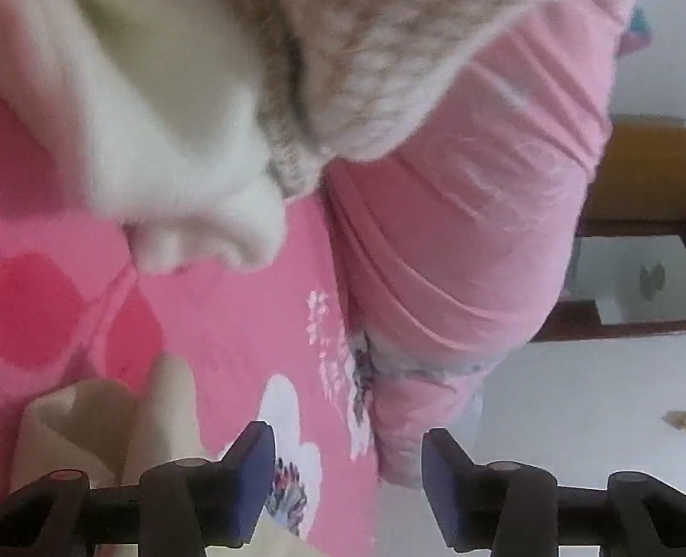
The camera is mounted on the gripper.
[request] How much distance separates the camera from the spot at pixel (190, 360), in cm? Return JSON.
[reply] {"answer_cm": 28.3}
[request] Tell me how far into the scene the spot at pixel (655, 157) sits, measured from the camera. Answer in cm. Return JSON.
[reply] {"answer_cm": 217.8}
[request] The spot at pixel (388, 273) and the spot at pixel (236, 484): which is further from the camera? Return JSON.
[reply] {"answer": "spot at pixel (388, 273)"}
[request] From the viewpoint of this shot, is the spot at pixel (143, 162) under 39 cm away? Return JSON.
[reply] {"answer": true}
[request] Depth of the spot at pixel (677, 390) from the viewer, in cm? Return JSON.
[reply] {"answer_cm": 187.8}
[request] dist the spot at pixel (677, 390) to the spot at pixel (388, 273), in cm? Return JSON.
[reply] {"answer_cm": 182.1}
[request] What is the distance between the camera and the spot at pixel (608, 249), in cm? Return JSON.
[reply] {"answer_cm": 280.3}
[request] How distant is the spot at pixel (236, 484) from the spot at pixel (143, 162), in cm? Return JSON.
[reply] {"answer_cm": 10.0}
